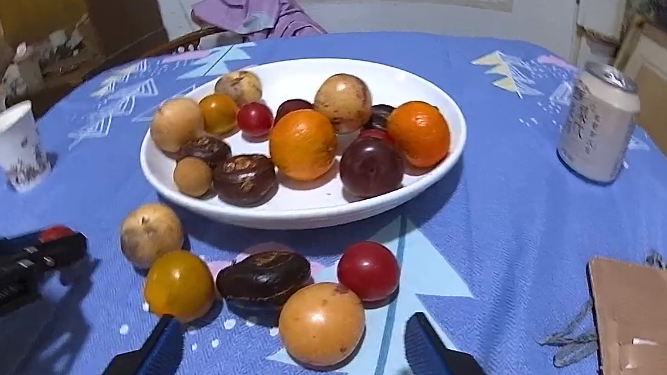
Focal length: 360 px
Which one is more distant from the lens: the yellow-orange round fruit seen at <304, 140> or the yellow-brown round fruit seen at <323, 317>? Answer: The yellow-orange round fruit.
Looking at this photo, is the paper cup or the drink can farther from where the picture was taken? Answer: The paper cup.
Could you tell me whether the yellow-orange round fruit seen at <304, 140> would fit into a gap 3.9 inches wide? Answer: Yes.
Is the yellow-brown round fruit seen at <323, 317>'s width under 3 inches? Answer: Yes.
